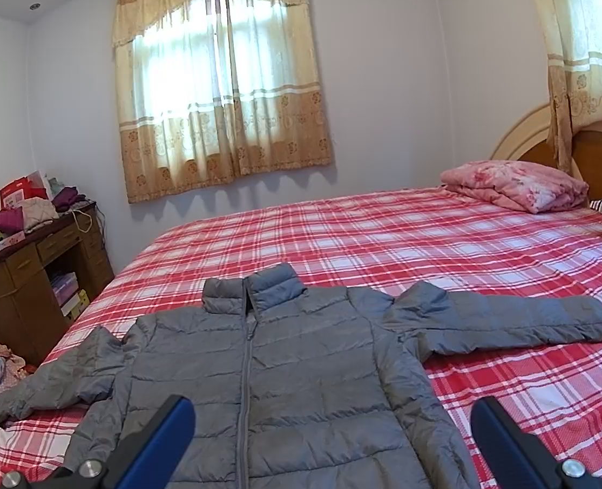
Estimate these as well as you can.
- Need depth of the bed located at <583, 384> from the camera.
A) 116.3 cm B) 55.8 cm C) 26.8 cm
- C
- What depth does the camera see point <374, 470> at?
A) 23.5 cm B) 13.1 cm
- A
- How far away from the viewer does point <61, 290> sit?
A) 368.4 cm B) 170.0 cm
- B
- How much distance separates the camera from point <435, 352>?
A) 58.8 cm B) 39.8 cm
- B
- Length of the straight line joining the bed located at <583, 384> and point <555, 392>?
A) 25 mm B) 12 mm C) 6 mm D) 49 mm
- D
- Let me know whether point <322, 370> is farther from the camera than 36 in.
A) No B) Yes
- A
